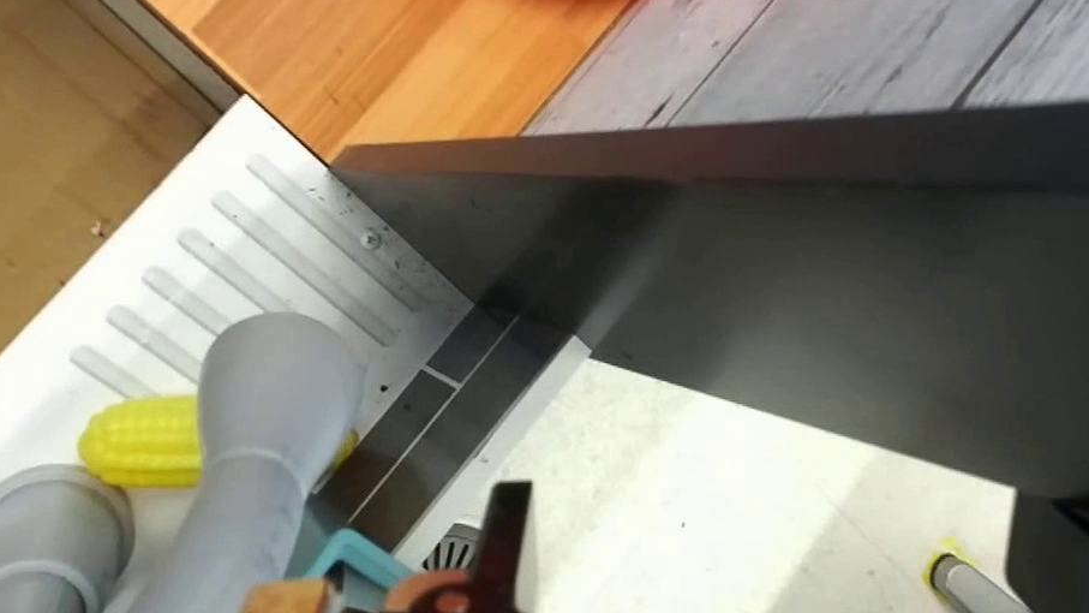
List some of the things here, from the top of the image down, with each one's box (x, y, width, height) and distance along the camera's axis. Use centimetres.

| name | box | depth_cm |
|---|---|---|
| yellow toy corn | [78, 395, 280, 93] | 29.6 |
| teal plastic container | [289, 529, 124, 83] | 20.7 |

